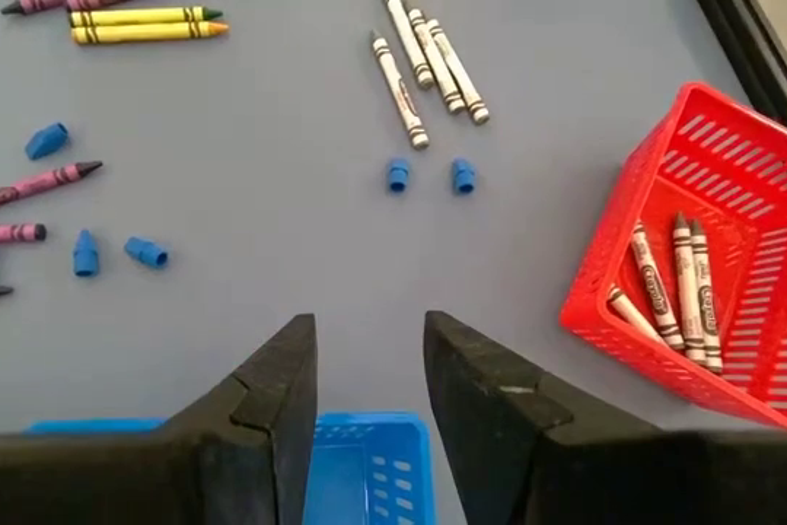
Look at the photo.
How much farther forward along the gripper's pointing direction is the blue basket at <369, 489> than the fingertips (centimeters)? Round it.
7
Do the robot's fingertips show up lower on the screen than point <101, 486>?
no
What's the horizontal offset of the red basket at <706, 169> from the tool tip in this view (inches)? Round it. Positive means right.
8
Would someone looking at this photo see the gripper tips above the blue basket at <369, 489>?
yes
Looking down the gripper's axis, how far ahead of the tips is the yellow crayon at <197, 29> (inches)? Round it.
9
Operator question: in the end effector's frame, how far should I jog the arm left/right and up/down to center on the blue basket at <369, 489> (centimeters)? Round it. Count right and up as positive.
[1, -12]
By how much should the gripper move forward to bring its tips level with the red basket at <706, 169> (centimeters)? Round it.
18
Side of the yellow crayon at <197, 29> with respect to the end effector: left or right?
left
